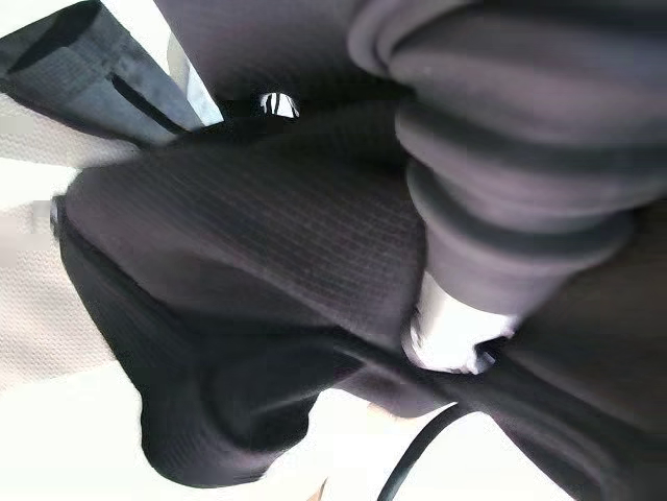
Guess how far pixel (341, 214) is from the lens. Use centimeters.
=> 7.7
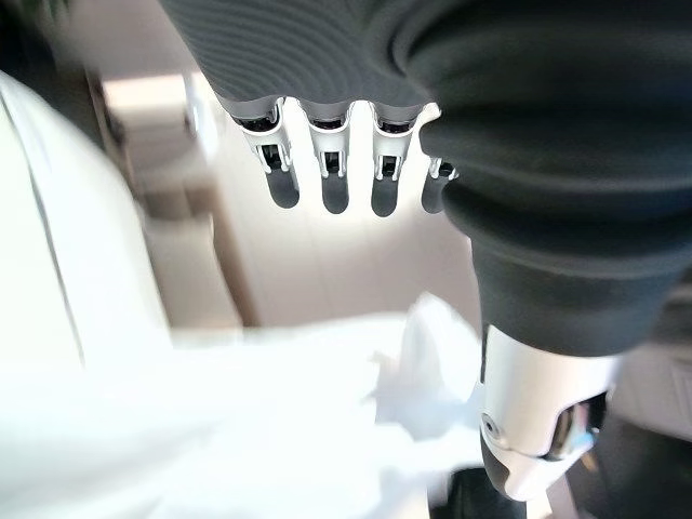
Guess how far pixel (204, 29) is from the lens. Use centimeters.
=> 7.4
